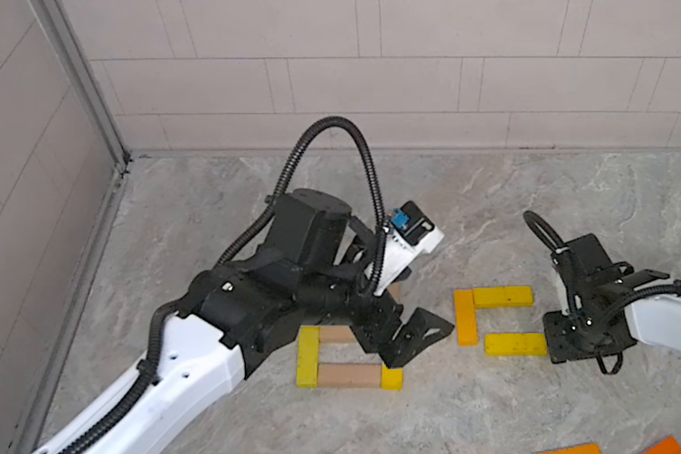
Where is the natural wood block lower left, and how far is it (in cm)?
(333, 374), 94.3 cm
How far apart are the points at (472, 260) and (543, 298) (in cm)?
13.0
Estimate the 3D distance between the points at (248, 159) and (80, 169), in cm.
28.3
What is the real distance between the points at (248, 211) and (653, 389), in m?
0.70
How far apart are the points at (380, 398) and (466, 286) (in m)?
0.23
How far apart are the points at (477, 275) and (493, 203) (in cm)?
16.1
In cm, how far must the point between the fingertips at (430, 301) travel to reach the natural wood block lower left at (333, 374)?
27.7
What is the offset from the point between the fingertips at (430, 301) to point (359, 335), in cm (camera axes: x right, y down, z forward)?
-7.4, 2.5, -7.0
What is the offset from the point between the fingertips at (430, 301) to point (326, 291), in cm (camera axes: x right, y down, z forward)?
-10.1, -2.6, -11.6
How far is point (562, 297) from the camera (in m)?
1.03
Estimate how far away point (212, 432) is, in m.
0.90
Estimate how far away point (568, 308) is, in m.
0.77
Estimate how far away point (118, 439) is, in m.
0.45
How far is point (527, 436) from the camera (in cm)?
89.6
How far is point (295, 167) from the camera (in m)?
0.58
